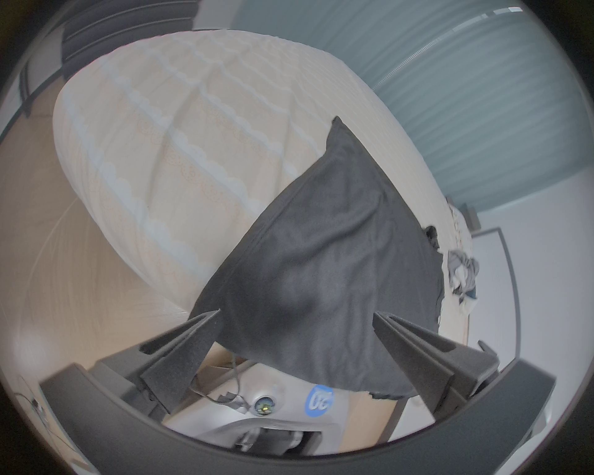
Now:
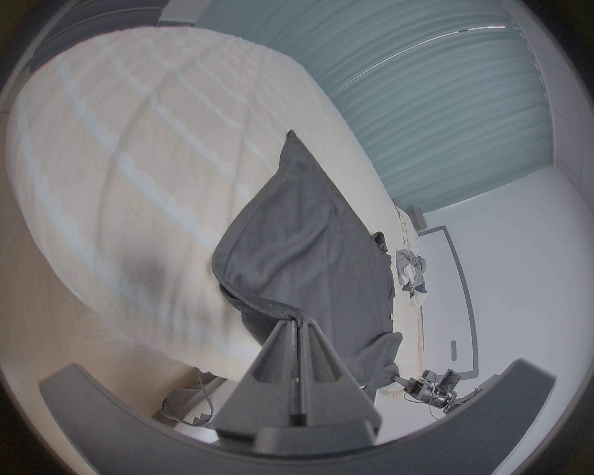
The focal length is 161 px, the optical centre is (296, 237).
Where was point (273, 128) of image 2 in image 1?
[318, 115]
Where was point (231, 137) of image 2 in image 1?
[277, 120]
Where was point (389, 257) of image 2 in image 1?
[440, 255]
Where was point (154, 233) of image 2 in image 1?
[204, 197]
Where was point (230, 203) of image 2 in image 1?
[277, 177]
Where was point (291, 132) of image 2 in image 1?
[337, 118]
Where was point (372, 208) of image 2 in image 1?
[423, 202]
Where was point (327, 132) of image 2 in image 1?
[373, 122]
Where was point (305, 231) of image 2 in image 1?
[353, 211]
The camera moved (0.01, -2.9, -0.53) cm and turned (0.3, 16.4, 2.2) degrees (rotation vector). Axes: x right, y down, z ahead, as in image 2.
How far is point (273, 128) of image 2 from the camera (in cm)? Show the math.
Same point in image 1: (318, 115)
Lens distortion: too large to triangulate
Depth by eye ≈ 28.2 cm
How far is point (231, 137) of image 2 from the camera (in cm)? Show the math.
Same point in image 1: (277, 120)
Lens distortion: too large to triangulate
Depth by eye ≈ 19.4 cm
